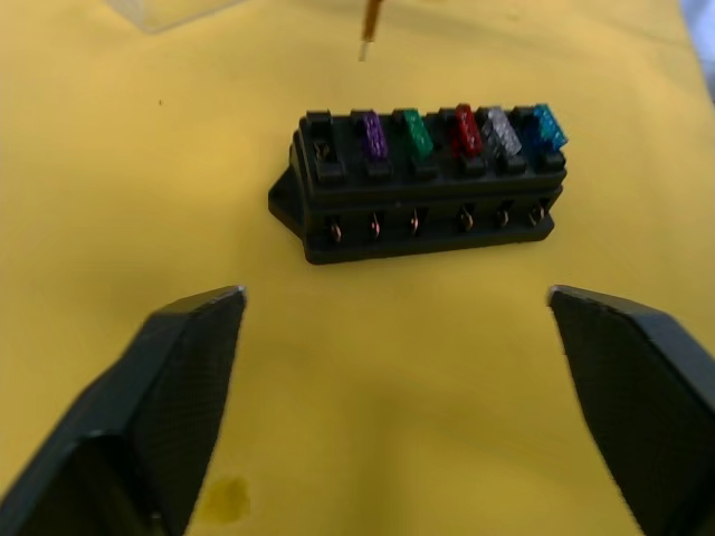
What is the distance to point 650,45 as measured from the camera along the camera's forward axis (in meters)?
0.275

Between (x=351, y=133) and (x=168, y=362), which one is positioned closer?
(x=168, y=362)

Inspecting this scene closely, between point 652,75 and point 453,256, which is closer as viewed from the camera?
point 453,256

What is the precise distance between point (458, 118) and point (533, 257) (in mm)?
62

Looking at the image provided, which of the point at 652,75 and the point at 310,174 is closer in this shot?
the point at 310,174

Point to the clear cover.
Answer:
[169,10]

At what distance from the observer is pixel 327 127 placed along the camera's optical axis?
0.146 m

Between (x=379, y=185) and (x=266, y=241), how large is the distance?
4.8 centimetres

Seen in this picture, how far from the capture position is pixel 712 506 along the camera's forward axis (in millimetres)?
57

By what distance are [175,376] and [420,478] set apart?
0.080 meters

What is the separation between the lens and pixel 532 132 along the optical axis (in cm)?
15.6

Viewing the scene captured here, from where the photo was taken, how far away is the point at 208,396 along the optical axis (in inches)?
3.06

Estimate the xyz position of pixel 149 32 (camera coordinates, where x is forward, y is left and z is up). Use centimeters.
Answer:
(21.2, 10.2, 11.4)

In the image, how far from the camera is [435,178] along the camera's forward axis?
141 mm

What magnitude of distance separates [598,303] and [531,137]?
9.3 centimetres

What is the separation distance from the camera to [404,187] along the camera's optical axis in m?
0.137

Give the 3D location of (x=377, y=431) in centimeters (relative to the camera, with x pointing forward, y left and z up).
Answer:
(12.3, -0.5, -4.7)

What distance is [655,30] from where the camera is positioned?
28.6 centimetres
